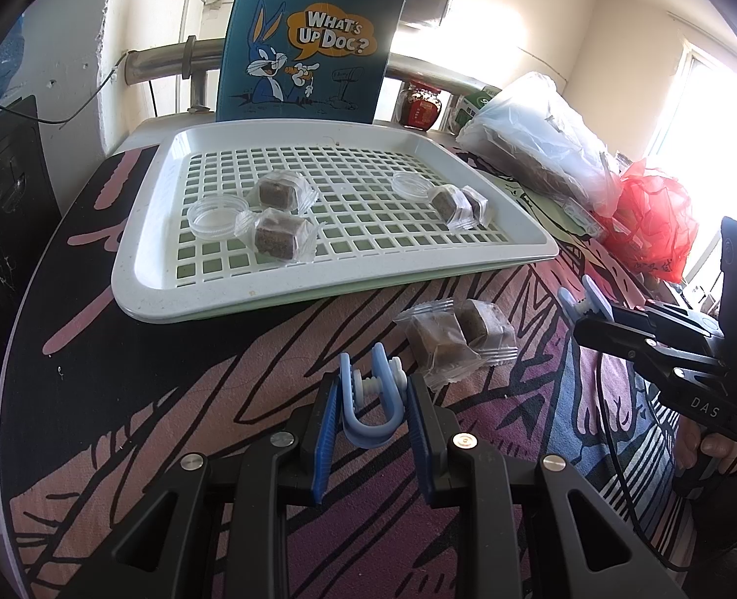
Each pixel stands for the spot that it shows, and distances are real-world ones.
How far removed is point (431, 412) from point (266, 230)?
121 millimetres

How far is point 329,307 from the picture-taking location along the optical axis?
0.169 metres

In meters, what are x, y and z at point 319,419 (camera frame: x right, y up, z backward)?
(-0.016, -0.037, -0.089)

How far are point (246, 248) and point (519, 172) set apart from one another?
458 millimetres

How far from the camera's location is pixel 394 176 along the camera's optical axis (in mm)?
264

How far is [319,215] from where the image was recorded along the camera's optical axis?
0.681 ft

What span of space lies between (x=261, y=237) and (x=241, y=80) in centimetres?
35.1

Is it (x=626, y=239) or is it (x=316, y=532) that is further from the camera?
(x=626, y=239)

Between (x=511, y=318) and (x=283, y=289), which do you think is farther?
(x=511, y=318)

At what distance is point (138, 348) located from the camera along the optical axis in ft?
0.388

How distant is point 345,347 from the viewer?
15.3 cm

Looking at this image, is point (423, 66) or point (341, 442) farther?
point (423, 66)

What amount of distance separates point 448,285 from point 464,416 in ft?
0.316

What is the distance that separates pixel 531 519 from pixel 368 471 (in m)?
0.072

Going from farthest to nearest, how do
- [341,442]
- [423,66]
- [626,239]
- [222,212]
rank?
[423,66], [626,239], [222,212], [341,442]

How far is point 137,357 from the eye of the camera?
0.115 metres

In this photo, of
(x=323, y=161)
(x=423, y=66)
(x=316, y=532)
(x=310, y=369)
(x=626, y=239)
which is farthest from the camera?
(x=423, y=66)

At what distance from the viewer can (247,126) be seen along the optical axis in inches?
10.31

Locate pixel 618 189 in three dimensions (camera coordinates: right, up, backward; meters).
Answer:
(0.400, 0.178, -0.336)

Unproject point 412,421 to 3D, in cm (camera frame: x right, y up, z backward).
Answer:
(1.5, -4.2, -9.7)

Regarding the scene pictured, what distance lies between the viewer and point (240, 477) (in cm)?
6.0

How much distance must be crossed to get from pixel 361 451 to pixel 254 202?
0.168 metres

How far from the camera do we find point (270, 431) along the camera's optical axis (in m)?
0.114
